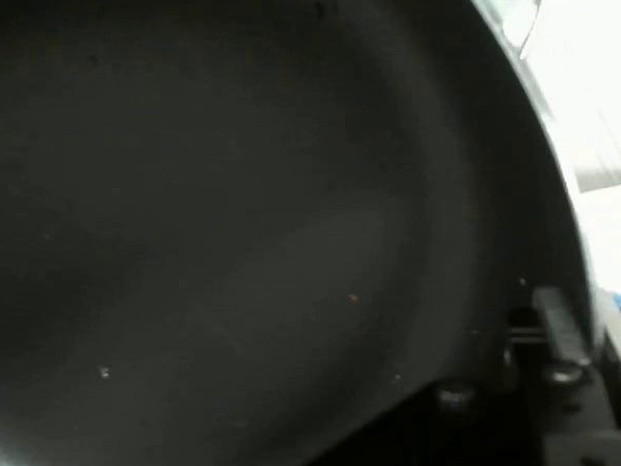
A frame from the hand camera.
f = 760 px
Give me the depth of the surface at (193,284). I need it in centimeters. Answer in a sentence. Relative to the camera, the surface at (193,284) sits at a depth of 21.5cm.
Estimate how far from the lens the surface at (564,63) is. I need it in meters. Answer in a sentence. The estimated depth of the surface at (564,63) from the camera is 0.333m.
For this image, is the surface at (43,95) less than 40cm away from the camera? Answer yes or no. yes
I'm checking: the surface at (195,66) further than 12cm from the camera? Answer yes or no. yes
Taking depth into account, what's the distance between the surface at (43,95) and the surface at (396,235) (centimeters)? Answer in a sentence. The surface at (43,95) and the surface at (396,235) sit about 9.5cm from each other.
